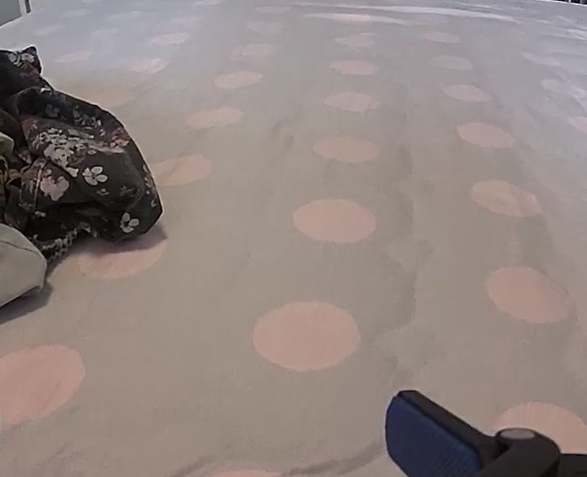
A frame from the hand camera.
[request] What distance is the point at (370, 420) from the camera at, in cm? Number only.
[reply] 36.0
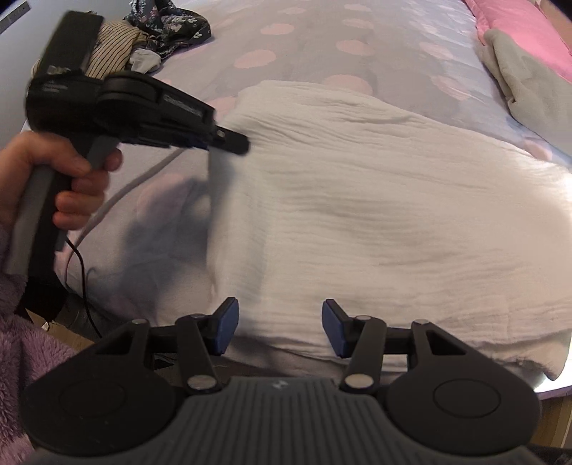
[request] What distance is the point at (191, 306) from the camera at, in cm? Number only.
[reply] 22.7
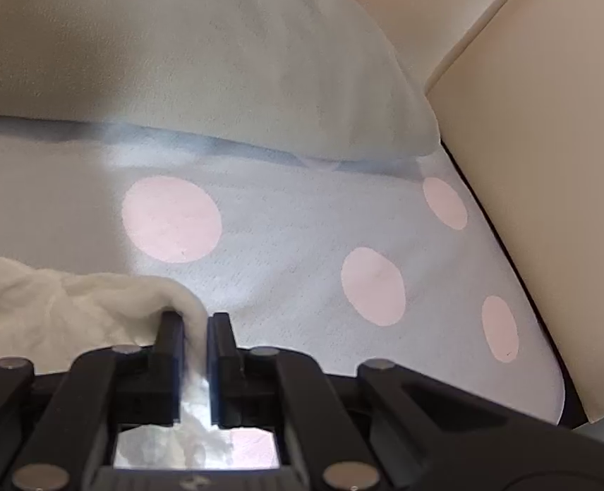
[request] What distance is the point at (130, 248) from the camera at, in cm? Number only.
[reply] 30.4
